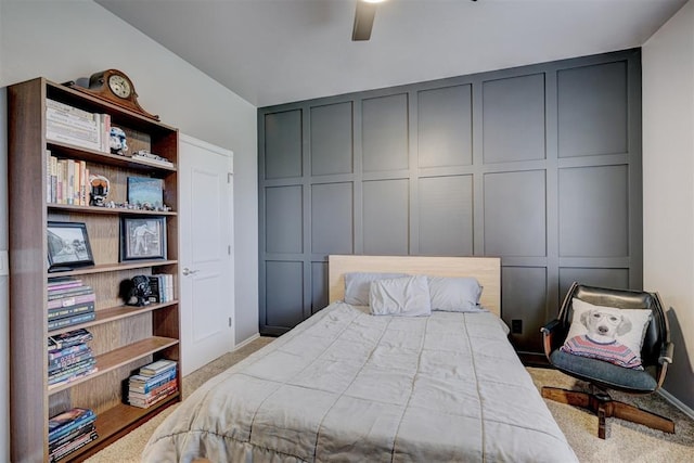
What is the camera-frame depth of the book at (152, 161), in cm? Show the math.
Edges: (133, 154), (174, 167)
Real size across the view: about 28.9 cm
Size in pixels = sqrt((174 - 133)^2 + (167 - 154)^2) = 43 px
Focal length: about 320 px
Distance = focal length * real size / size in pixels = 320 * 28.9 / 43 = 215.1 cm
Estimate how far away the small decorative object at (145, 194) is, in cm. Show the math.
Edges: (126, 192), (164, 192)
Real size across the view: about 26.9 cm
Size in pixels = 164 - 126 = 38 px
Distance = focal length * real size / size in pixels = 320 * 26.9 / 38 = 226.5 cm
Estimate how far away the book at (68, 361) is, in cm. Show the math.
Edges: (47, 364), (93, 355)
Real size across the view: about 25.1 cm
Size in pixels = sqrt((93 - 47)^2 + (364 - 355)^2) = 47 px
Distance = focal length * real size / size in pixels = 320 * 25.1 / 47 = 170.9 cm
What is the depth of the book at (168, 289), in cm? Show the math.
Edges: (168, 273), (170, 301)
Real size across the view: about 20.3 cm
Size in pixels = sqrt((170 - 168)^2 + (301 - 273)^2) = 28 px
Distance = focal length * real size / size in pixels = 320 * 20.3 / 28 = 232.0 cm
